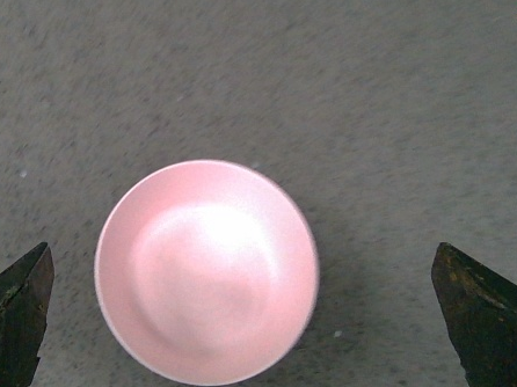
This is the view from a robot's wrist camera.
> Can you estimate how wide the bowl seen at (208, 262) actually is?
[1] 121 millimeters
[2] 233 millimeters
[1] 121 millimeters
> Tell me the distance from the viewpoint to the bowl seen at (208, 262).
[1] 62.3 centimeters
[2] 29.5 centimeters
[2] 29.5 centimeters
